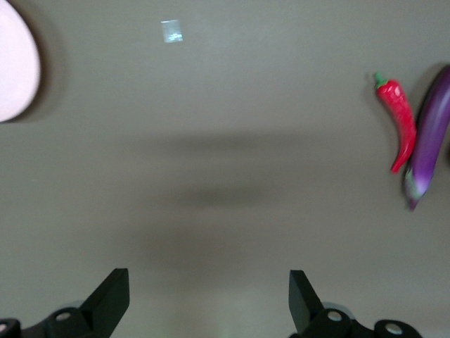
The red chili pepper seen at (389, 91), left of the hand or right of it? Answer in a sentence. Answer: To center on the red chili pepper, the arm must translate right.
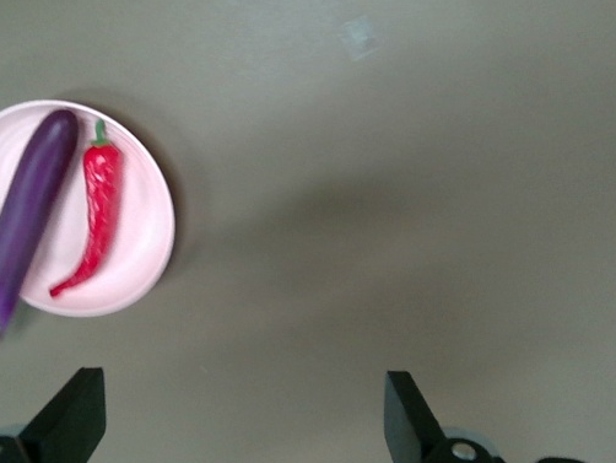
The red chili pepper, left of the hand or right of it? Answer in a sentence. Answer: To center on the red chili pepper, the arm must translate left.
